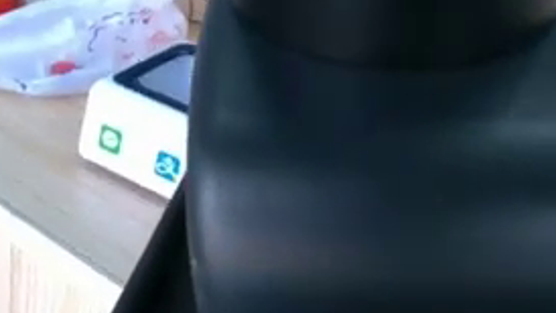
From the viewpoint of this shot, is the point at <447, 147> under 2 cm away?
No.

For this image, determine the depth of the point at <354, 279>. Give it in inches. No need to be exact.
2 in.

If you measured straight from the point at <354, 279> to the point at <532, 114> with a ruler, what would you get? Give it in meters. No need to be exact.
0.02 m.

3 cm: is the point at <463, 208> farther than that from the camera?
Yes.

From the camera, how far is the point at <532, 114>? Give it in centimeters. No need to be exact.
6 cm.

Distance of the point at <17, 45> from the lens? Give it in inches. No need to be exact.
21 in.

